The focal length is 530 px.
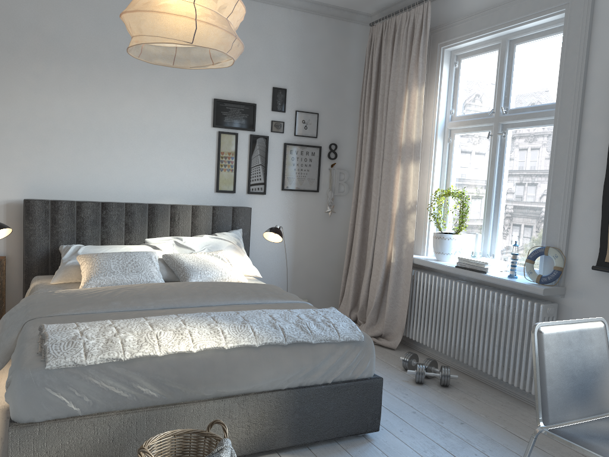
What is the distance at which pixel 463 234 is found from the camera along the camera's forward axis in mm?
3994

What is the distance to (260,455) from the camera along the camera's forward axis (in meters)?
2.44

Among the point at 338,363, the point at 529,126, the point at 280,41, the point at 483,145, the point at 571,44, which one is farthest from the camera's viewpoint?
the point at 280,41

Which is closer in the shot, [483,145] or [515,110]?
[515,110]

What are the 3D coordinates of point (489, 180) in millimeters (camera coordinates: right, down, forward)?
(1296, -404, 3700)

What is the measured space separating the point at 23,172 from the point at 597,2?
3824 mm

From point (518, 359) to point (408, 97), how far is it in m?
2.04

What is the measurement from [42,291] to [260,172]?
2019mm

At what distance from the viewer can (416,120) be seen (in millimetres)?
3939

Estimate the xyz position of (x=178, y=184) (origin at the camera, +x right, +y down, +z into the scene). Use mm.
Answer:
(-1022, -437, 4264)

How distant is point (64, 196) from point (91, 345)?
217cm

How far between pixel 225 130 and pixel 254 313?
7.26ft

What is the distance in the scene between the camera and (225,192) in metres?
4.43

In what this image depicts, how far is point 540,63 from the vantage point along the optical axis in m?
3.38

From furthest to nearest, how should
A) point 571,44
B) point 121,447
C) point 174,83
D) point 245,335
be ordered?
point 174,83 → point 571,44 → point 245,335 → point 121,447

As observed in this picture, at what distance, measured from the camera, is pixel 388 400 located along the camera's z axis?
317 cm

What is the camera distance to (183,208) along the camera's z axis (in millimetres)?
4140

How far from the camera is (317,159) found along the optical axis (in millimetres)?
4777

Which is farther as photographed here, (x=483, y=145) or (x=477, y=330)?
(x=483, y=145)

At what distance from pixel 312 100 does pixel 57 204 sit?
229cm

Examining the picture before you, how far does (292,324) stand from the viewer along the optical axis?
2.53 meters

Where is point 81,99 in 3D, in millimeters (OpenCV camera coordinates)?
(-1645, -1024, 3884)
